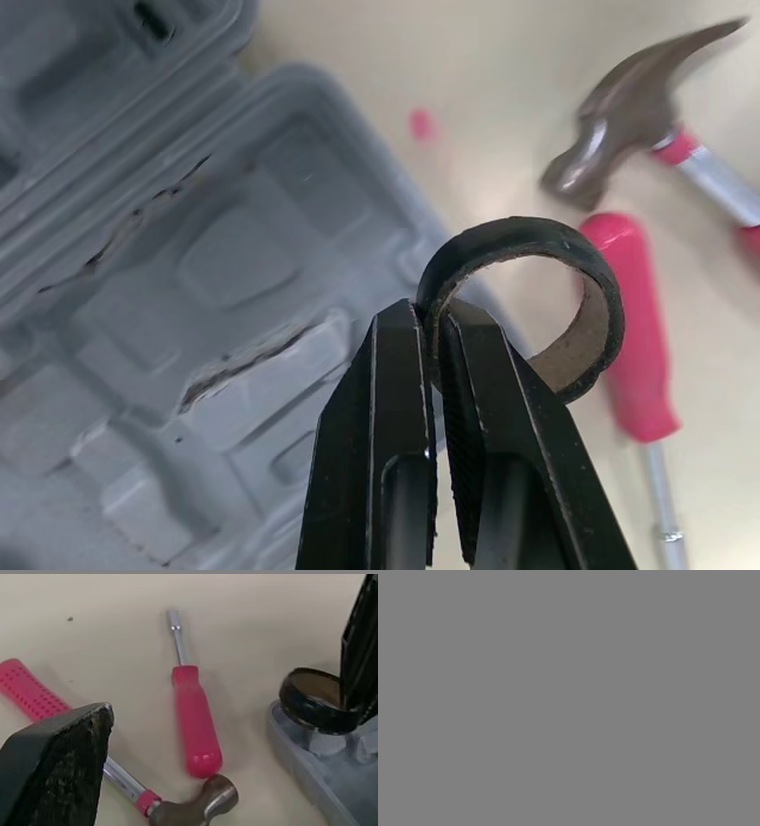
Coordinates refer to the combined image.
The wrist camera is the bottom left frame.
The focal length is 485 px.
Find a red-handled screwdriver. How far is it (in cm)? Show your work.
Position in the image: (192, 719)
Opposite edges: (173, 697), (204, 690)
Size in pixels = sqrt((204 - 173)^2 + (697 - 690)^2) = 32 px
Real size: about 1.8 cm
Distance = focal length * real size / size in pixels = 485 * 1.8 / 32 = 27.3 cm
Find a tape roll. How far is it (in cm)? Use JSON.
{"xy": [310, 698], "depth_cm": 23.4}
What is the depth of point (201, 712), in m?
0.275
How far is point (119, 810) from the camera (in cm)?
23.9
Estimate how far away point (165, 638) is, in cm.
35.1
